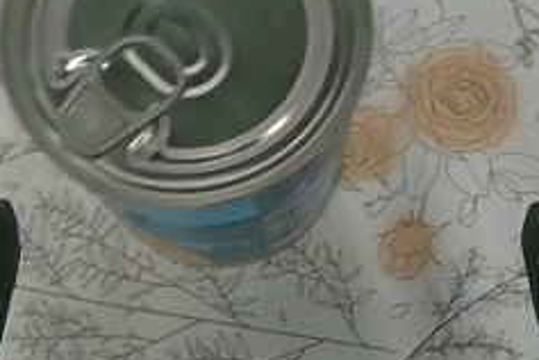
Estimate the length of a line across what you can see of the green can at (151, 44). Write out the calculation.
Real size ≈ 8.3 cm
Endpoints: (5, 3), (355, 103)
Size in the image = √((355 - 5)² + (103 - 3)²) = 364 px
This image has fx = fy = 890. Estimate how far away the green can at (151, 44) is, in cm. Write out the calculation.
Distance from the camera = focal length · real size / size in the image = 890 · 8.3 / 364 = 20.3 cm
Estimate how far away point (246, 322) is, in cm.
29.1
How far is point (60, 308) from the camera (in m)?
0.29
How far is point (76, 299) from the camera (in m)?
0.29
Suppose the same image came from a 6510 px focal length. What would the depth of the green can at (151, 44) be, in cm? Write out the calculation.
Distance from the camera = focal length · real size / size in the image = 6510 · 8.3 / 364 = 148.4 cm
